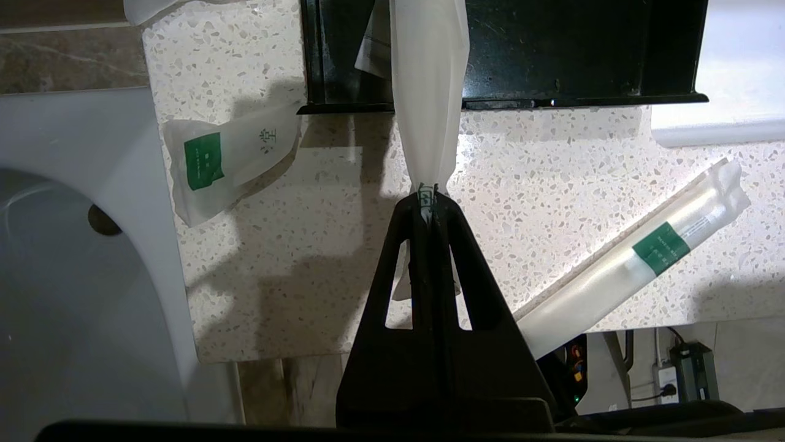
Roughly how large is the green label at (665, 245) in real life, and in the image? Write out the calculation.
True size ≈ 2.8 cm
Edge pixels: (645, 261), (678, 236)
Size in pixels = √((678 - 645)² + (261 - 236)²) = 41 px
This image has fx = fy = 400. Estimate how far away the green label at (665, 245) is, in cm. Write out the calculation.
Depth = focal length · true size / size in pixels = 400 · 2.8 / 41 = 27.3 cm
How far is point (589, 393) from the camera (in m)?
1.009
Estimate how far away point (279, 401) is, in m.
0.570
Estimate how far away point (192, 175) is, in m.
0.228
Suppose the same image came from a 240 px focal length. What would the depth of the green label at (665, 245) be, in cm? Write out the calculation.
Depth = focal length · true size / size in pixels = 240 · 2.8 / 41 = 16.4 cm
